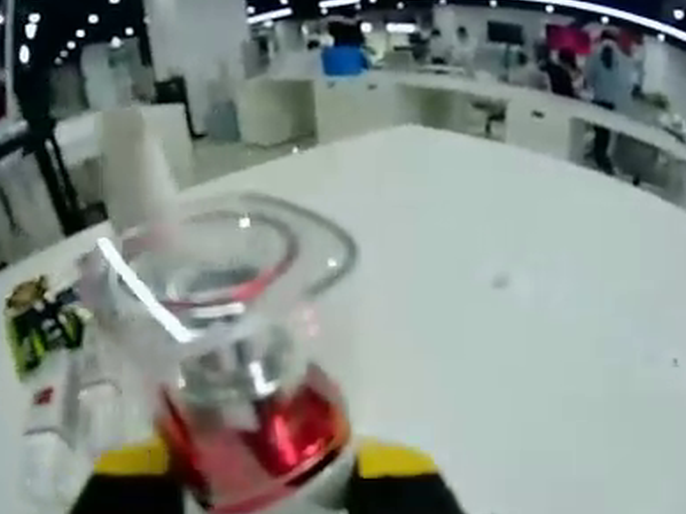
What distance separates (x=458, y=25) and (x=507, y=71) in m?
1.070

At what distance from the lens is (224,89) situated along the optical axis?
155.68 inches

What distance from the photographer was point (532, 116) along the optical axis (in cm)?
176.1

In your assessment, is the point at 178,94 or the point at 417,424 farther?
the point at 178,94

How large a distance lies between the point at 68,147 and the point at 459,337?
72.61 inches

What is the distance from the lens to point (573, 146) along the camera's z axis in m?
1.897

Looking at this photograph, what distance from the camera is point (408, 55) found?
4256 millimetres

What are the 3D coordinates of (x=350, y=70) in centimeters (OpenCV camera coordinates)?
(11.5, -148.7, 270.5)

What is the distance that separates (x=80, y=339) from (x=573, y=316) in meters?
0.433

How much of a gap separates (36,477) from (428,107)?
2991 mm

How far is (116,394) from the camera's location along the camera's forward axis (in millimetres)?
190

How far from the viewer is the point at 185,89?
379.7 cm

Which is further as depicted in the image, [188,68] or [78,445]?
[188,68]

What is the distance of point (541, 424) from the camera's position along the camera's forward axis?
0.642ft

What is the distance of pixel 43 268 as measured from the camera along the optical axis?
36.5 centimetres

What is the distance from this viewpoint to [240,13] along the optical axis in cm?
378.0

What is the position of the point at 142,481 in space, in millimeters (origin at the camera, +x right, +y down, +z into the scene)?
(-44, 53, 66)

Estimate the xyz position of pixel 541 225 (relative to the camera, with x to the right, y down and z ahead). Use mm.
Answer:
(259, -42, 430)

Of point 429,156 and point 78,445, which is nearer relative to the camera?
point 78,445

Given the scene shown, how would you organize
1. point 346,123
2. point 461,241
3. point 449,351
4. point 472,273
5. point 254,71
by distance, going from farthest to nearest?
point 254,71 > point 346,123 > point 461,241 > point 472,273 > point 449,351

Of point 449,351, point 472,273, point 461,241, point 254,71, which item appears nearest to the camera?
point 449,351

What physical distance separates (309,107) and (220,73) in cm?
127.4

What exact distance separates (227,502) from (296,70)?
3.385 metres
